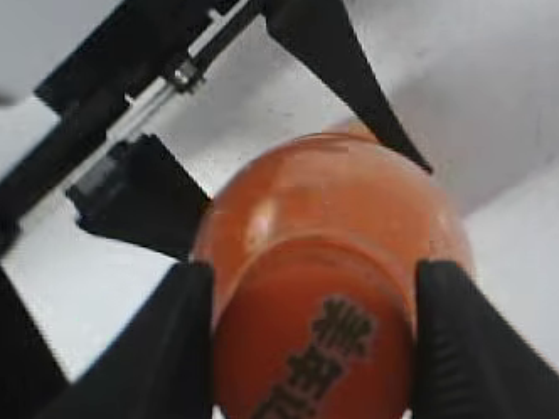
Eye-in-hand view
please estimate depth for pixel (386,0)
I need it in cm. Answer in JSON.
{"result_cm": 35.4}
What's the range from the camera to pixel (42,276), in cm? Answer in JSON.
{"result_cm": 38.4}
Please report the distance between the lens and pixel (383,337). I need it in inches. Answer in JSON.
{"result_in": 4.5}
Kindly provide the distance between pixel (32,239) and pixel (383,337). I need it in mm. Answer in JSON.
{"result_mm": 296}
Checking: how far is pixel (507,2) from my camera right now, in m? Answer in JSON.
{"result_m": 0.346}
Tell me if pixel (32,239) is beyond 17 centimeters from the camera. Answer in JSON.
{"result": true}
